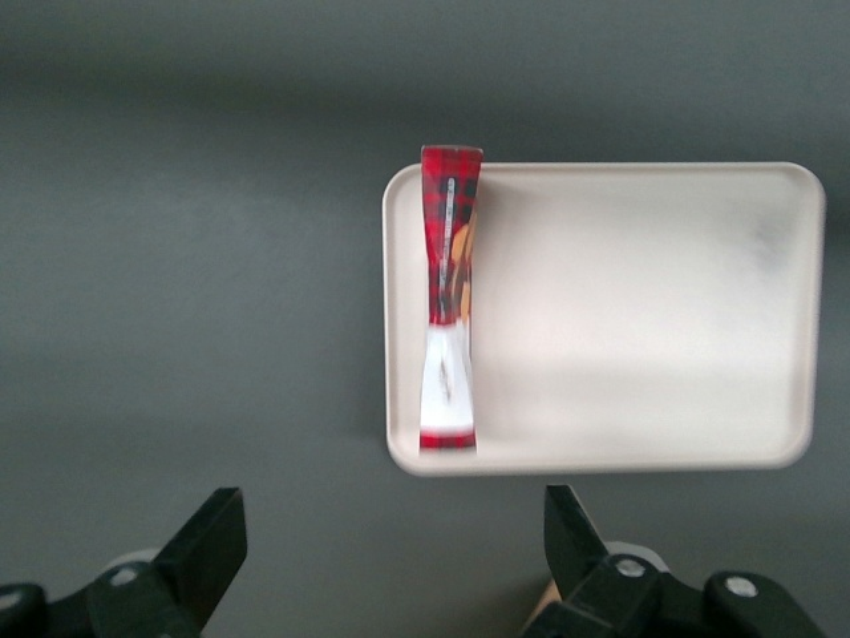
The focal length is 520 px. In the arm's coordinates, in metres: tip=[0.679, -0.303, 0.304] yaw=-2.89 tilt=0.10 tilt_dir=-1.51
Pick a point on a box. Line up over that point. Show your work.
Box: at (448, 299)
Going straight down, the gripper lands at: (407, 362)
Offset right in the picture: about 0.030 m
Offset up in the picture: about 0.057 m
Picture right, in the arm's axes = (cos(yaw), sin(yaw)) = (cos(-2.89), sin(-2.89)) = (-0.969, -0.249)
Picture up, in the arm's axes = (-sin(yaw), cos(yaw)) = (0.249, -0.969)
Move = offset right * picture right + offset up * picture up = 0.030 * (-0.969, -0.249) + 0.057 * (0.249, -0.969) = (-0.015, -0.063) m
Target = tip + move = (0.679, -0.303) + (-0.015, -0.063) = (0.664, -0.366) m
Distance to move = sqrt((-0.015)^2 + (-0.063)^2) = 0.065 m
Lined up to begin with (within 0.02 m)? 0.065 >= 0.02, so no
